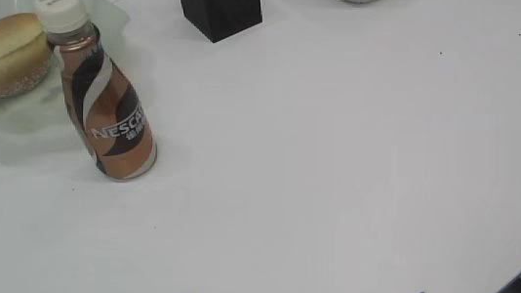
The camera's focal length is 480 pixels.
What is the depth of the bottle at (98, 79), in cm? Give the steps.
Actual size ≈ 4.6 cm
Edges: (65, 96), (119, 69)
Apparent size = √((119 − 65)² + (96 − 69)²) = 60 px
Depth = focal length × actual size / apparent size = 480 × 4.6 / 60 = 36.8 cm
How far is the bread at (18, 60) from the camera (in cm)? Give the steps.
Actual size ≈ 8.0 cm
Edges: (18, 14), (18, 93)
Apparent size = 93 − 14 = 79 px
Depth = focal length × actual size / apparent size = 480 × 8.0 / 79 = 48.6 cm
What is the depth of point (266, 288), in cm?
38.2
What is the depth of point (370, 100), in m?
0.509
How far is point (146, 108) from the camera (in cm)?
51.0
